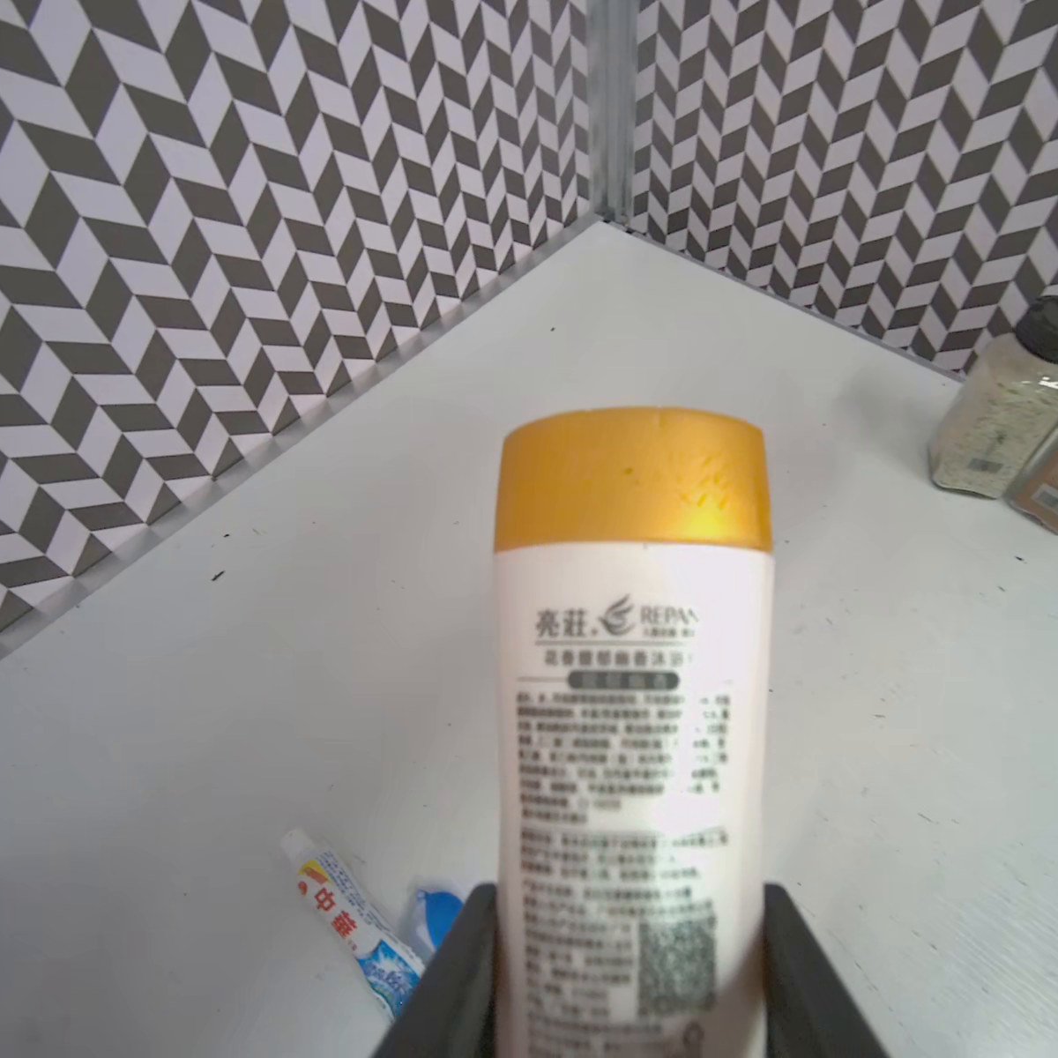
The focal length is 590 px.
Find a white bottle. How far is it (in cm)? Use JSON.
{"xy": [635, 534], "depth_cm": 8.1}
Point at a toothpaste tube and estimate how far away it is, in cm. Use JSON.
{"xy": [388, 960], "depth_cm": 25.7}
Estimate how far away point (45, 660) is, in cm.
33.1
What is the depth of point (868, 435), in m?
0.429
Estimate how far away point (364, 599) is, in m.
0.353
